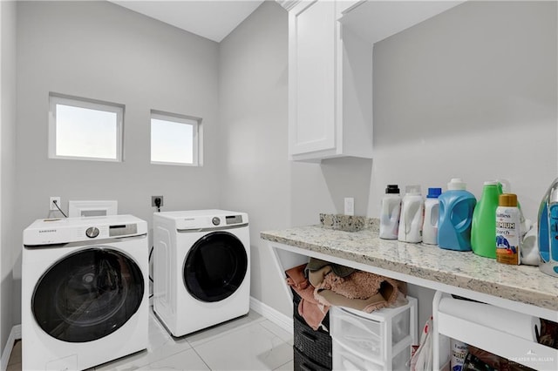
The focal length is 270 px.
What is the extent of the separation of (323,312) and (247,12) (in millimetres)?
2745

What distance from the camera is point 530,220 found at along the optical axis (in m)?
1.08

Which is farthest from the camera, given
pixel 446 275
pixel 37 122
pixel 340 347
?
pixel 37 122

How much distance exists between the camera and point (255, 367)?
178 cm

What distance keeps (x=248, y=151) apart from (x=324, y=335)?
1798mm

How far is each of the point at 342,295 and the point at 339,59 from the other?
123 cm

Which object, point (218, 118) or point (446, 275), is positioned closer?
point (446, 275)

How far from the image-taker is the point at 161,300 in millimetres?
2336

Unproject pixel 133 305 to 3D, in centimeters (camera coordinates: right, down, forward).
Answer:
(-99, 82, 186)

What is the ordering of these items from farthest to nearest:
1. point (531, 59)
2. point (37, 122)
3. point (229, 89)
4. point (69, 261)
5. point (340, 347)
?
point (229, 89) → point (37, 122) → point (69, 261) → point (340, 347) → point (531, 59)

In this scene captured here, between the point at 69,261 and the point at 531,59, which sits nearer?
the point at 531,59

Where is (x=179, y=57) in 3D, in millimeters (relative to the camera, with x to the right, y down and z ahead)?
(-1082, -1384, 2953)

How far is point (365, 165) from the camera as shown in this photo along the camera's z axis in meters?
1.68

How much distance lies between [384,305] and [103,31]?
10.4ft

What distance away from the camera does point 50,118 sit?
2.37 m

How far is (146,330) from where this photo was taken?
75.5 inches

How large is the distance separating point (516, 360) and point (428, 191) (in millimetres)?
696

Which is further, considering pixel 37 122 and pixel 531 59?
pixel 37 122

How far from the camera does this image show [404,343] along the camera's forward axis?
1.32 m

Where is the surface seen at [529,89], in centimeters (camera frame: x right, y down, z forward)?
(101, -39, 110)

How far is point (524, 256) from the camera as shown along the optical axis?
3.03ft

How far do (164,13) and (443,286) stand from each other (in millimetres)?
3200

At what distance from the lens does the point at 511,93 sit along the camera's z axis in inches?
45.1
